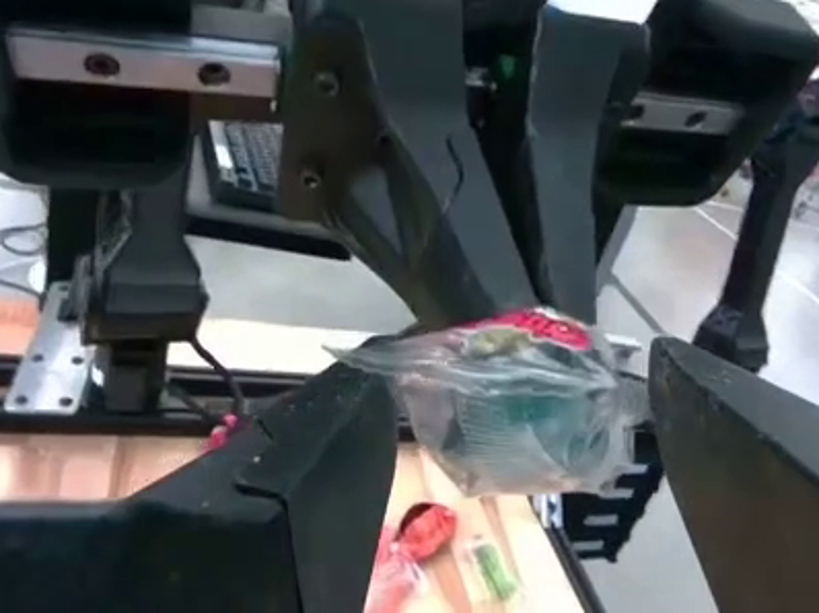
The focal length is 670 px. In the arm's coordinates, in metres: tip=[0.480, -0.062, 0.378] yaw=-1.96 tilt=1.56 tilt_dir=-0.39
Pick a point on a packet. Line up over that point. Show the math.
Packet: pixel (513, 410)
Where the gripper would land: (528, 364)
Offset right in the image ~ -0.004 m
Offset up in the image ~ -0.018 m
Image right, in the arm's axes = (cos(yaw), sin(yaw)) = (cos(-1.96), sin(-1.96)) = (-0.379, -0.925)
Image up, in the arm's axes = (-sin(yaw), cos(yaw)) = (0.925, -0.379)
Move = offset right * image right + offset up * image up = -0.004 * (-0.379, -0.925) + (-0.018) * (0.925, -0.379) = (-0.015, 0.011) m
Target = tip + move = (0.480, -0.062) + (-0.015, 0.011) = (0.465, -0.051) m
Length of the move = sqrt((-0.015)**2 + 0.011**2) = 0.019 m
Lined up to begin with (within 0.02 m)? 0.019 < 0.02, so yes
